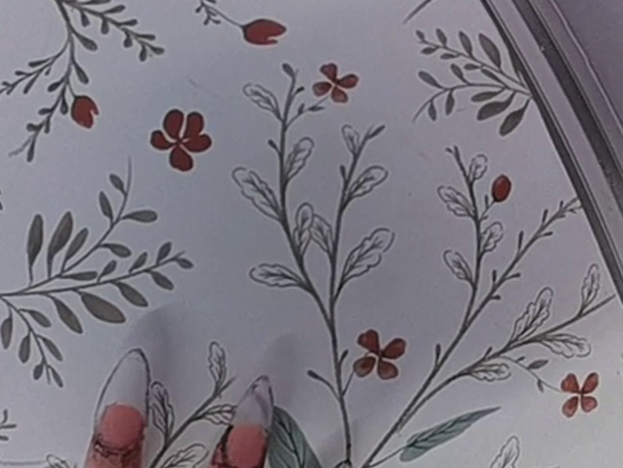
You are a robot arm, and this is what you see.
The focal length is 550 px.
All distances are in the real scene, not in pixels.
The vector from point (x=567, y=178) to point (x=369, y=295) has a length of 7 cm.
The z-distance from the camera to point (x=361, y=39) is 15 cm.
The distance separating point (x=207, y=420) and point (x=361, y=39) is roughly 12 cm.
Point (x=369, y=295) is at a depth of 14 cm.
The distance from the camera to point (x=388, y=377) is 14 cm.
